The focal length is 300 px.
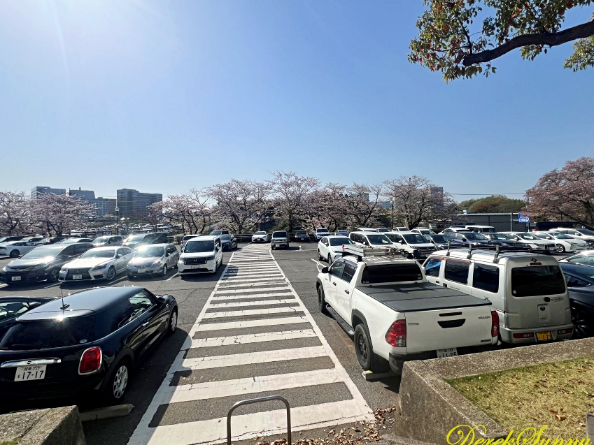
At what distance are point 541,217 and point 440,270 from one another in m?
48.8

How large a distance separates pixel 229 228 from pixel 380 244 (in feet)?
123

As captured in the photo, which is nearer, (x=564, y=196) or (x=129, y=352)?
(x=129, y=352)

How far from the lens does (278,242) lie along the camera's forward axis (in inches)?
1183

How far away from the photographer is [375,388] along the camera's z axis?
16.6 feet

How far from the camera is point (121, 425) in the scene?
4349 millimetres

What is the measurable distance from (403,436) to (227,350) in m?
4.33

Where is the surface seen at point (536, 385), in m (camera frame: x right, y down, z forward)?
(2.71, 1.84, 3.40)

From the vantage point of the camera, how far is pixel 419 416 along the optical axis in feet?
11.0

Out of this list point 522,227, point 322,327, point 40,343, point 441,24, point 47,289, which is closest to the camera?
point 40,343

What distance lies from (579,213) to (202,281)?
164 ft

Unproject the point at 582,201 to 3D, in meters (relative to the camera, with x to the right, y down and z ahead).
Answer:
(35.53, -2.64, 36.55)

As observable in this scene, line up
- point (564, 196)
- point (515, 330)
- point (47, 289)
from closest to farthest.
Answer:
point (515, 330) < point (47, 289) < point (564, 196)

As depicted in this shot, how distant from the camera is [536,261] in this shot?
17.7ft

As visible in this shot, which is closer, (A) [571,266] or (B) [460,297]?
(B) [460,297]

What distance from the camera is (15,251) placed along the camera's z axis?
87.7ft

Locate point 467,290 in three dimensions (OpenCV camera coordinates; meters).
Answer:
(3.57, 1.43, 6.29)

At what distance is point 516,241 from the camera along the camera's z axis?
71.3 ft

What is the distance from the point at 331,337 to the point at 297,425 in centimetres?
321

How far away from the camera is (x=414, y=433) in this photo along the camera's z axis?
336 centimetres

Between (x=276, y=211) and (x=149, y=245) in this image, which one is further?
(x=276, y=211)

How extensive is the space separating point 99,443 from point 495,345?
19.5ft

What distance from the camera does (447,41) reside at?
6473 mm
